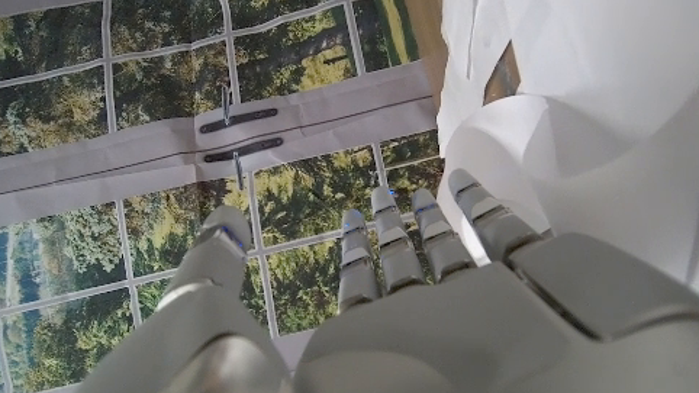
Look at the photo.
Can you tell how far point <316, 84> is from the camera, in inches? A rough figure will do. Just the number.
20
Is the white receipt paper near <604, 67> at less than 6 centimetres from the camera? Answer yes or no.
No.
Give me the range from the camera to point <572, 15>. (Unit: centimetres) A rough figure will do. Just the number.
14
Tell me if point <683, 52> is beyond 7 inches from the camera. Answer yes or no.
No.
